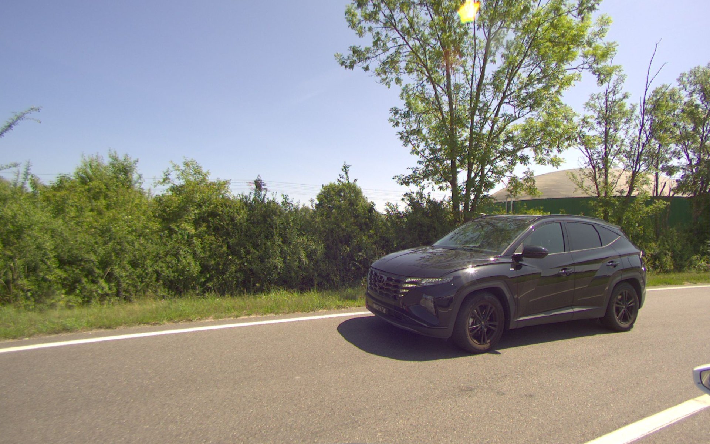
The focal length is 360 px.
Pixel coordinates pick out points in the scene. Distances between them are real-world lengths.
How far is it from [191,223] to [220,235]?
2.40ft

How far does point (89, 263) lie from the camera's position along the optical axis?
6.49 meters

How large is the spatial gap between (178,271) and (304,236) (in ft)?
9.04

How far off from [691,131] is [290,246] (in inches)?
695

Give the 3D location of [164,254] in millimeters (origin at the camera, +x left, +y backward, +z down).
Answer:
(3858, -7283, 573)

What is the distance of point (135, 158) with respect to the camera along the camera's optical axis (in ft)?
39.8

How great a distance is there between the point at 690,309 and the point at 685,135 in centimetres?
1634

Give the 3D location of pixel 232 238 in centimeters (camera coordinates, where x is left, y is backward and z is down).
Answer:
(266, -776, 28)

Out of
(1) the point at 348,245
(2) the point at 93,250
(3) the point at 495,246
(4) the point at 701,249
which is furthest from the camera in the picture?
(4) the point at 701,249

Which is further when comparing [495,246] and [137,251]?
[137,251]

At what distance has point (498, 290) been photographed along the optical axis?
4.34 metres

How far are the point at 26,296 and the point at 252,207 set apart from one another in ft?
13.8

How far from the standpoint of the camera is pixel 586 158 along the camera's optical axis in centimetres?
1363

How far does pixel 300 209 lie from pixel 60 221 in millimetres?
4686

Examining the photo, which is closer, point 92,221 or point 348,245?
point 92,221

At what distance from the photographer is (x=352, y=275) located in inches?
348

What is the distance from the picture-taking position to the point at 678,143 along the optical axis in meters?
16.9

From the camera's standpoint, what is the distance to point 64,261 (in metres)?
6.52

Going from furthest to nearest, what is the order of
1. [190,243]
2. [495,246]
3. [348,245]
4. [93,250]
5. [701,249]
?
1. [701,249]
2. [348,245]
3. [190,243]
4. [93,250]
5. [495,246]

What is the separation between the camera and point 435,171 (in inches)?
416

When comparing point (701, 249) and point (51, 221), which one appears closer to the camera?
point (51, 221)

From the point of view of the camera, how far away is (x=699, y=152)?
16.7 meters

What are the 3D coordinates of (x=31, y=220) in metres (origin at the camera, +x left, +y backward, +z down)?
(5.86, -6.54, -0.07)
